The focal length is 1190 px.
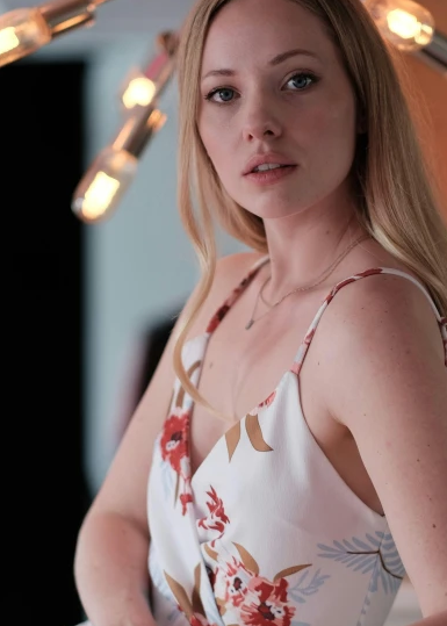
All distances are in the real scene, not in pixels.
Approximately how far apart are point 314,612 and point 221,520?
0.15 metres

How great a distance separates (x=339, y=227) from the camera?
1.49 metres

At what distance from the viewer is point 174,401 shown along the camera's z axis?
64.0 inches

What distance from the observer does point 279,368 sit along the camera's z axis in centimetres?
144

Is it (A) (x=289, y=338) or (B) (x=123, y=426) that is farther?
(B) (x=123, y=426)

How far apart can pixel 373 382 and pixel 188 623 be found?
457mm

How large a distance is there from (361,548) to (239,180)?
46 centimetres

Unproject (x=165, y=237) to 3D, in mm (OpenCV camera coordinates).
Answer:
(-231, -300, 4731)

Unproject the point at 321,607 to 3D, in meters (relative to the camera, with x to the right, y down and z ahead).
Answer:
(0.12, 0.35, 1.40)

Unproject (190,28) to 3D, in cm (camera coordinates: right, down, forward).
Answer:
(-4, -36, 150)

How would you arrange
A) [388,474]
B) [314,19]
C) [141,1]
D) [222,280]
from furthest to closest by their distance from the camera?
[141,1] > [222,280] > [314,19] > [388,474]

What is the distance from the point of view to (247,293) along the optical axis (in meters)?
1.70

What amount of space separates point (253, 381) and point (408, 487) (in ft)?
1.18

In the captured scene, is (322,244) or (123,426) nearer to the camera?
(322,244)

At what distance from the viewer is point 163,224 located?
15.5ft

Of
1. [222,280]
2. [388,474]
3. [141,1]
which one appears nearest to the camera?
[388,474]

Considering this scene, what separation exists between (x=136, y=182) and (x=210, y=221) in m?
3.03

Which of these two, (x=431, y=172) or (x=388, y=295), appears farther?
(x=431, y=172)

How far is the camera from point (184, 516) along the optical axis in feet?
4.84

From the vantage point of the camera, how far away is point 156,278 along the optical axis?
4.77 meters

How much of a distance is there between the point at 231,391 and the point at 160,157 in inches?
120

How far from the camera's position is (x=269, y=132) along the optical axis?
1.38 m

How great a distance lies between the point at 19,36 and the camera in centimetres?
158
